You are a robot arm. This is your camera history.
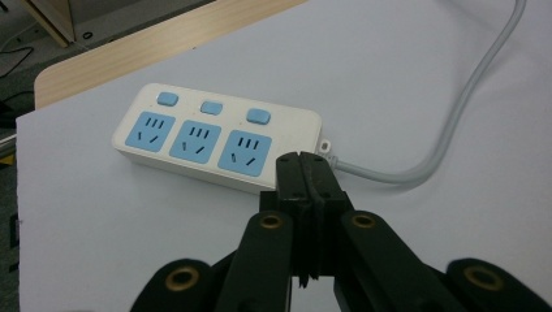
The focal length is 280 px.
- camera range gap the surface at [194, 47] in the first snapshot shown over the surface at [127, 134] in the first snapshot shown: 8 centimeters
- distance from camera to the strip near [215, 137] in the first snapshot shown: 22 centimeters
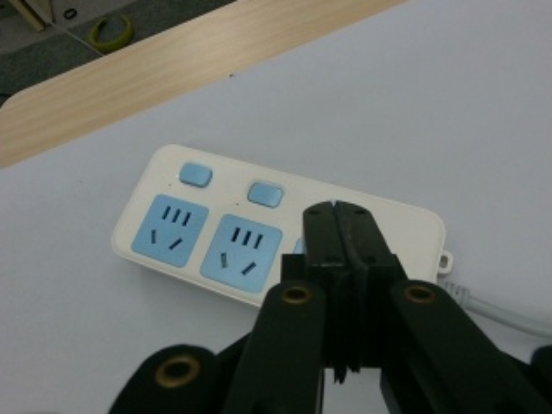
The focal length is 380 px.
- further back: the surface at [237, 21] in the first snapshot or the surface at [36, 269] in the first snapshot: the surface at [237, 21] in the first snapshot
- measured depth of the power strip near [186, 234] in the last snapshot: 20 centimeters
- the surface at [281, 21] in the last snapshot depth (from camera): 32 centimeters
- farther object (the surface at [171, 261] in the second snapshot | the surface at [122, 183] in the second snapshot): the surface at [122, 183] in the second snapshot
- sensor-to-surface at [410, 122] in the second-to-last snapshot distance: 25 centimeters
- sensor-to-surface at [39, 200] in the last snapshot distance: 26 centimeters
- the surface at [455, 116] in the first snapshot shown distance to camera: 24 centimeters
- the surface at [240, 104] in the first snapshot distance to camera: 23 centimeters
